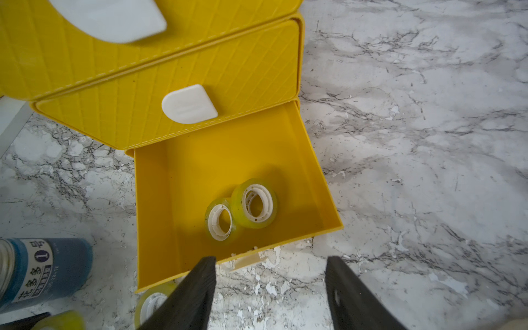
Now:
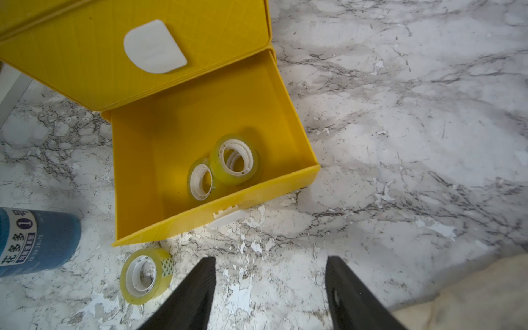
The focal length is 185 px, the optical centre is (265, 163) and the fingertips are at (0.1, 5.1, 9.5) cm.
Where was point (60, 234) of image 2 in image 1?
[74, 264]
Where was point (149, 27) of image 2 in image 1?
[189, 90]
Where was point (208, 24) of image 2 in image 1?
[242, 84]
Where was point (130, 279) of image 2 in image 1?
[145, 314]
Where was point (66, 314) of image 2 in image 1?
out of view
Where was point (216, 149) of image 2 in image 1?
[239, 195]
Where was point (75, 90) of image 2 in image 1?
[106, 134]
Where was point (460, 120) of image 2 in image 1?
[473, 174]
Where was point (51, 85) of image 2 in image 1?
[84, 132]
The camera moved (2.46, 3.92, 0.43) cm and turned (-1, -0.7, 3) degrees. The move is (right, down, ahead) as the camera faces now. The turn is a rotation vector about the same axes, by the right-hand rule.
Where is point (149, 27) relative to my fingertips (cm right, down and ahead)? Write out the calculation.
Match in image 1: (189, 90)
Lens distortion: small
Without the rotation = (189, 90) rotated by (1, 0.7, -3) degrees = (187, 91)
Disparity in y = 91 - 27 = 64 px
Pixels from centre = 91 - 163 = -72 px
Depth = (focal length × move down - pixels from centre × move ahead) / disparity = (185 × 3.92 - (-72) × 0.43) / 64 = (725.2 - (-30.96)) / 64 = 756.16 / 64 = 11.8 cm
Right of the camera ≈ -7.4 cm
Down from the camera ≈ -8.1 cm
From the fingertips = (right, down, depth) - fingertips = (-7.4, -8.1, 11.8) - (0.1, 5.1, 9.5) = (-7.5, -13.2, 2.3) cm
Between the fingers? no
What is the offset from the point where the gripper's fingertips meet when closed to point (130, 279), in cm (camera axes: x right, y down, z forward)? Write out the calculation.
Match in image 1: (145, 314)
Lens distortion: small
Without the rotation = (145, 314) rotated by (1, 0.7, -3) degrees = (158, 313)
Disparity in y = 313 - 279 = 34 px
Pixels from centre = 313 - 163 = 150 px
Depth = (focal length × move down - pixels from centre × move ahead) / disparity = (185 × 3.92 - 150 × 0.43) / 34 = (725.2 - 64.5) / 34 = 660.7 / 34 = 19.4 cm
Right of the camera ≈ -14.1 cm
Down from the camera ≈ 11.3 cm
From the fingertips = (right, down, depth) - fingertips = (-14.1, 11.3, 19.4) - (0.1, 5.1, 9.5) = (-14.2, 6.2, 9.9) cm
Between the fingers? no
